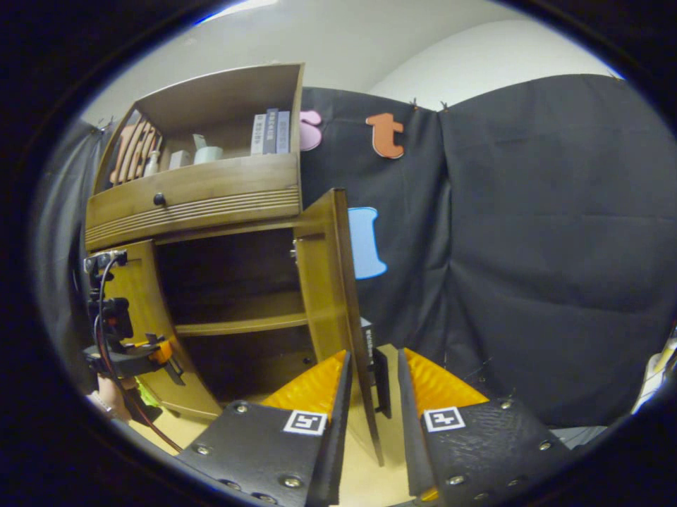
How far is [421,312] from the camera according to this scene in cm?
94.8

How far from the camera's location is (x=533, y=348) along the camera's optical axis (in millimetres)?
527

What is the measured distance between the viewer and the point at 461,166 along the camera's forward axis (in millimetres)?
851

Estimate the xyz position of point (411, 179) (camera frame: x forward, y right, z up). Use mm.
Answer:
(929, 318, 384)

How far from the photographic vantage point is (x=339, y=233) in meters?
0.152

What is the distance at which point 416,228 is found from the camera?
2.996 feet

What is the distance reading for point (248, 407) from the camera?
66 millimetres

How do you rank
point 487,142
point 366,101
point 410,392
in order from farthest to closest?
point 366,101, point 487,142, point 410,392

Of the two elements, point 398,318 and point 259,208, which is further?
point 398,318

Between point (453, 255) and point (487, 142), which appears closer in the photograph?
point (487, 142)

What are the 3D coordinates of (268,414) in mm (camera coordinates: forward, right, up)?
(63, -30, -69)

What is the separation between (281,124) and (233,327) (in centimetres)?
64.4

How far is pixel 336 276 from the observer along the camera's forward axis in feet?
0.539

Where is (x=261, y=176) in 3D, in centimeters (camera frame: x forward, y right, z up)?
(38.2, -14.6, 16.1)

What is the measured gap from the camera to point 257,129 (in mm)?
568

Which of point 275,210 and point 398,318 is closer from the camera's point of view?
point 275,210

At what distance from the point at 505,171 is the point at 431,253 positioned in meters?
0.530

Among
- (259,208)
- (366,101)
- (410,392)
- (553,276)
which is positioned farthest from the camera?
(366,101)

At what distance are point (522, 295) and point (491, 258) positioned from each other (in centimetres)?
21.6

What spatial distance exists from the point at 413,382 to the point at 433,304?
0.977 m

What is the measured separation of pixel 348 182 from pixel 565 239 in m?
0.846

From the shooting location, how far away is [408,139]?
93.7cm

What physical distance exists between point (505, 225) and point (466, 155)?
1.369 feet
